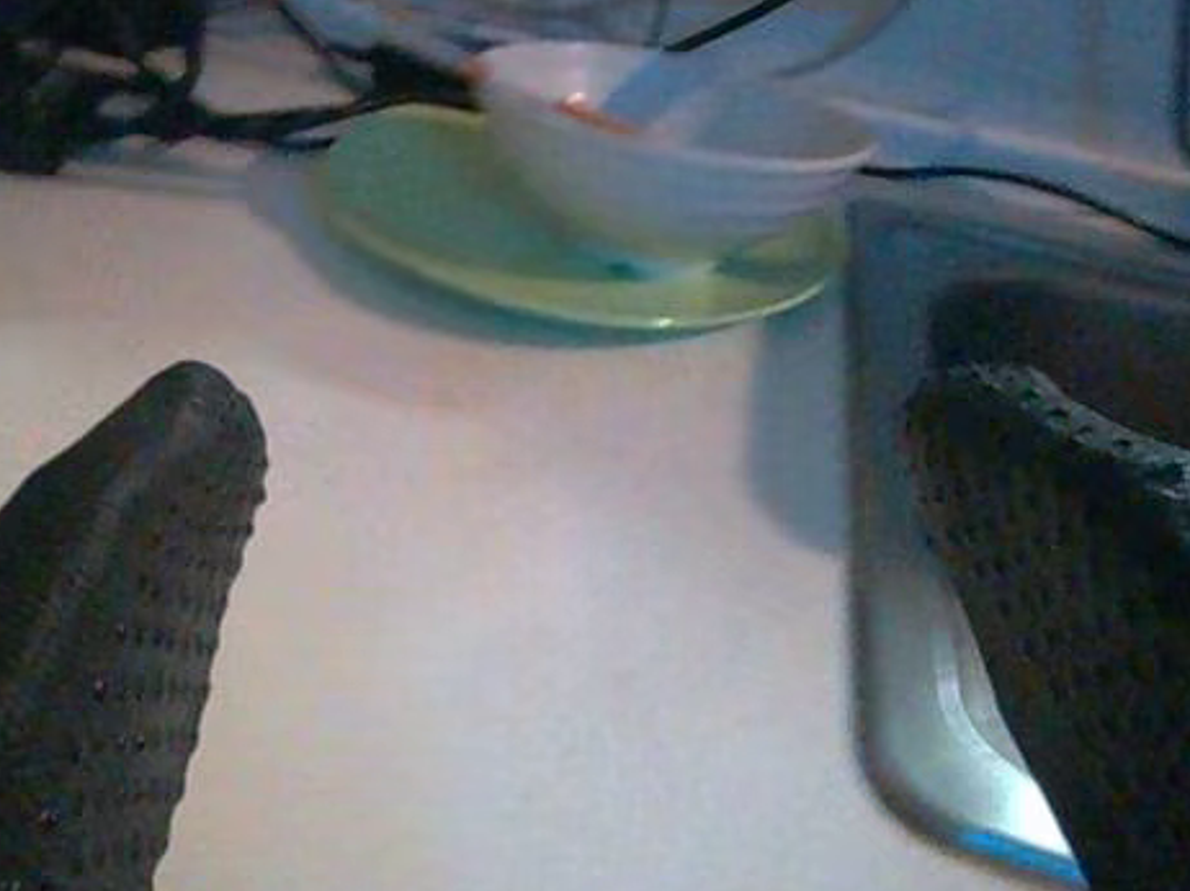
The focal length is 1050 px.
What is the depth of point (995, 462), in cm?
8.5
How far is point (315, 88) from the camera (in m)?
0.587
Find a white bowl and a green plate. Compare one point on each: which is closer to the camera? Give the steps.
White bowl: pixel (663, 225), depth: about 37.7 cm
Green plate: pixel (382, 184), depth: about 43.8 cm
Comparison: 37.7 < 43.8
Closer to the camera: white bowl
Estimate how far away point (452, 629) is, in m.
0.238
